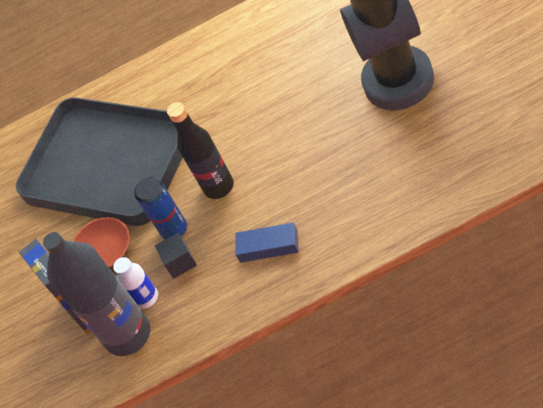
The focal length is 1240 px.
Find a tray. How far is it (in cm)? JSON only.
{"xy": [99, 159], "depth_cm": 237.2}
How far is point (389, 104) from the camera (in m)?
2.224
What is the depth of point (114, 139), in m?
2.389
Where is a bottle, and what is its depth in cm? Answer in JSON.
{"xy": [136, 282], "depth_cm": 209.5}
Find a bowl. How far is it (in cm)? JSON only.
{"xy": [106, 238], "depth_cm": 226.1}
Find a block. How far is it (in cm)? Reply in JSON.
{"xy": [266, 242], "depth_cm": 212.8}
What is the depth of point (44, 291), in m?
2.239
